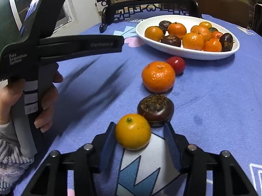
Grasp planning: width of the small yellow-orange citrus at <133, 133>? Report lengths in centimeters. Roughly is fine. around 4 centimetres
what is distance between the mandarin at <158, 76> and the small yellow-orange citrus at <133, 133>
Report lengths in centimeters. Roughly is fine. around 7 centimetres
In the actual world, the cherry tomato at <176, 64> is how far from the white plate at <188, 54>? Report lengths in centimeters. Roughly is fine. around 3 centimetres
